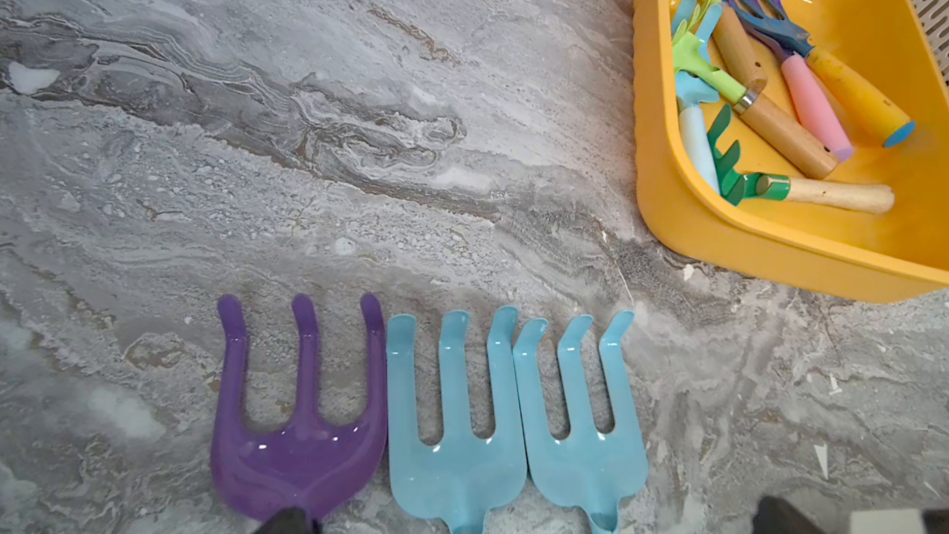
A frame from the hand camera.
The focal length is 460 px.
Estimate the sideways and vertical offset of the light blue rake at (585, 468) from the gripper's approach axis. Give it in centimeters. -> right: 2.7 cm / down: 10.3 cm
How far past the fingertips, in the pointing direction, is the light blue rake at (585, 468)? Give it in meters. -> ~0.099 m
